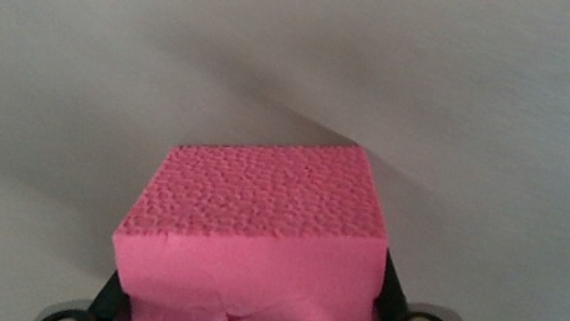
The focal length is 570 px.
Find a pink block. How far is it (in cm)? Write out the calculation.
Position in the image: (249, 248)
Endpoints: (123, 286), (381, 284)
Size in pixels = sqrt((381 - 123)^2 + (286 - 284)^2) = 258 px
True size ≈ 5.8 cm
Distance from the camera = focal length * true size / size in pixels = 570 * 5.8 / 258 = 12.8 cm
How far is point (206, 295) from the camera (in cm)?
12.7
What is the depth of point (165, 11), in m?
0.171
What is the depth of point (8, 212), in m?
0.187
